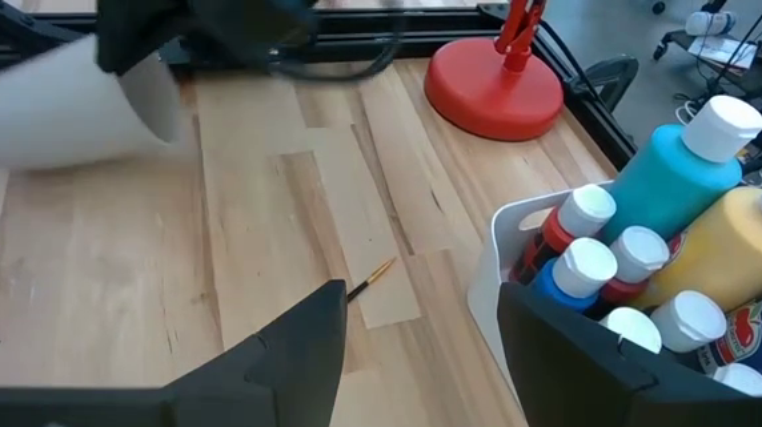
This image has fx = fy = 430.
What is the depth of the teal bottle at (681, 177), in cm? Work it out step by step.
Actual size ≈ 4.7 cm
Edges: (650, 139), (707, 208)
Size in the image = sqrt((707 - 650)^2 + (208 - 139)^2) = 89 px
Distance from the camera = focal length * actual size / size in the image = 430 * 4.7 / 89 = 22.7 cm
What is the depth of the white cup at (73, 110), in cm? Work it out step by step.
Actual size ≈ 7.8 cm
Edges: (65, 46), (80, 163)
Size in the image = sqrt((80 - 65)^2 + (163 - 46)^2) = 118 px
Distance from the camera = focal length * actual size / size in the image = 430 * 7.8 / 118 = 28.4 cm
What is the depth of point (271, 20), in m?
0.216
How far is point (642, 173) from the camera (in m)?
0.241
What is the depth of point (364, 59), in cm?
47.4
